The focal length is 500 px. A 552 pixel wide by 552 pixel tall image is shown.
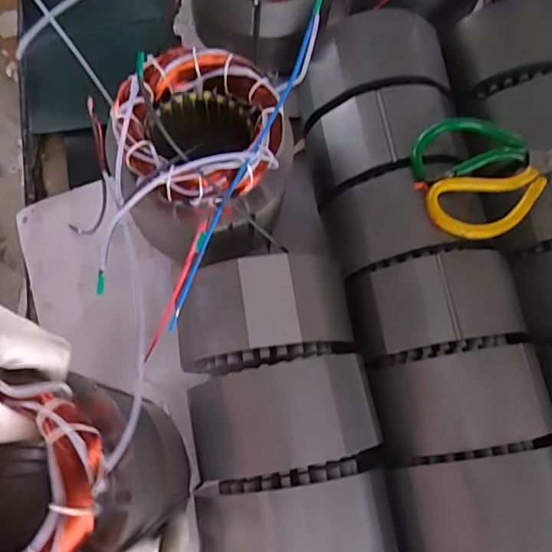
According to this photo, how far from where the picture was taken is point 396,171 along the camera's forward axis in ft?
1.396

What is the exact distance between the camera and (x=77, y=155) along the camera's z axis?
564 mm

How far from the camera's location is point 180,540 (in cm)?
34.2

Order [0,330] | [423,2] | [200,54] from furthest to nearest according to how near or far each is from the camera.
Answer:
[423,2], [200,54], [0,330]

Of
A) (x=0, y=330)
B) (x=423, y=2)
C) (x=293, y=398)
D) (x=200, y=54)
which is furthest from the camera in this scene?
(x=423, y=2)

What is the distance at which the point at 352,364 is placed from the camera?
391 mm

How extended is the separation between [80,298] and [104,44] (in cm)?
41.2

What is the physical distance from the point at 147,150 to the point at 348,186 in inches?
6.95

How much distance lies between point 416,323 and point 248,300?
0.136m

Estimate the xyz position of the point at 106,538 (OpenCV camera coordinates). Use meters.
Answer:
(-0.108, 0.167, 0.316)

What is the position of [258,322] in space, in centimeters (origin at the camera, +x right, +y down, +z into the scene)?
(-1.3, 3.5, 37.6)

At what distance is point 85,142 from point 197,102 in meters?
0.200

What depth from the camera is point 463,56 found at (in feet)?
1.609

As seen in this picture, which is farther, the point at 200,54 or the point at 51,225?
the point at 51,225

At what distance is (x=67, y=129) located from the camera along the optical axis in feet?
1.888

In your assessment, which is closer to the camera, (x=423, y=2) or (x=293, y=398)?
(x=293, y=398)

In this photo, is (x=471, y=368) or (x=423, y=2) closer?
(x=471, y=368)

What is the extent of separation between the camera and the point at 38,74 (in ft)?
1.813

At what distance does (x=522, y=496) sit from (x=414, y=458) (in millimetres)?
122

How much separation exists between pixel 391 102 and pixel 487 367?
0.246 meters

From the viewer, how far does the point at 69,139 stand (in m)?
0.577

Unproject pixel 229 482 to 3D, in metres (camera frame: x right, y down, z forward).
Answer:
(-0.033, 0.147, 0.353)

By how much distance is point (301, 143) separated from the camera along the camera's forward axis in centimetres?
57.2
